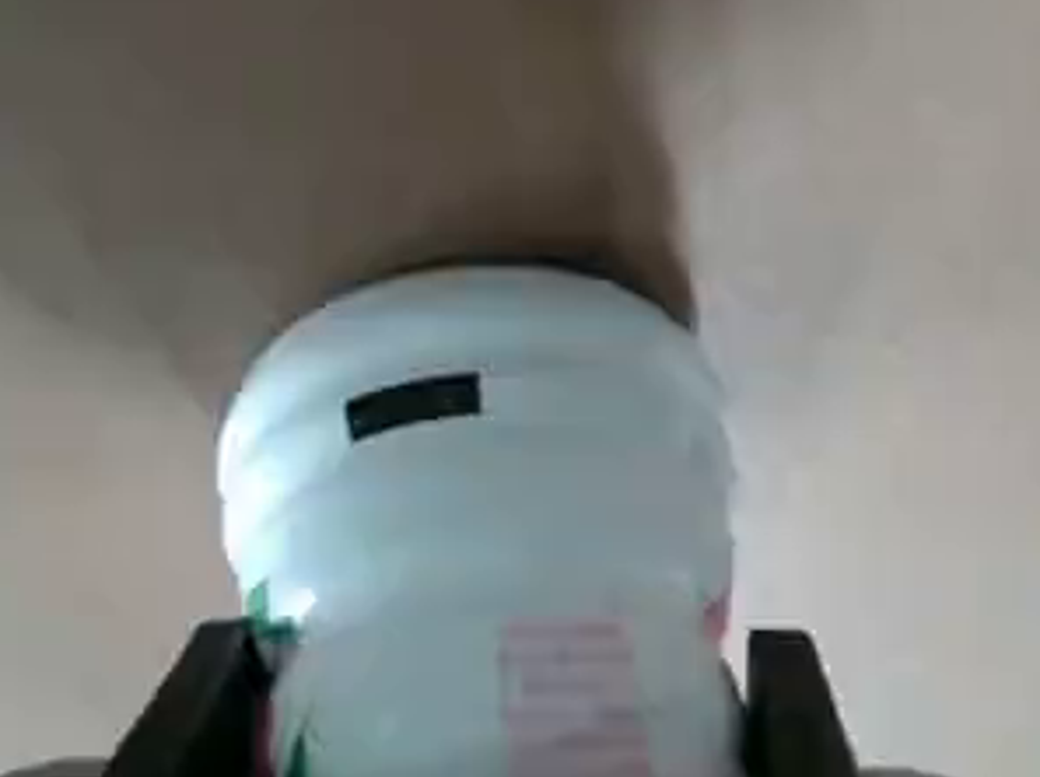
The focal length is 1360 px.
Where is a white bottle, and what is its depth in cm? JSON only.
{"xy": [474, 467], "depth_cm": 13.9}
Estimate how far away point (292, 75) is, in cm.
12.4
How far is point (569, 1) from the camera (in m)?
0.121
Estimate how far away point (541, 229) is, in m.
0.149
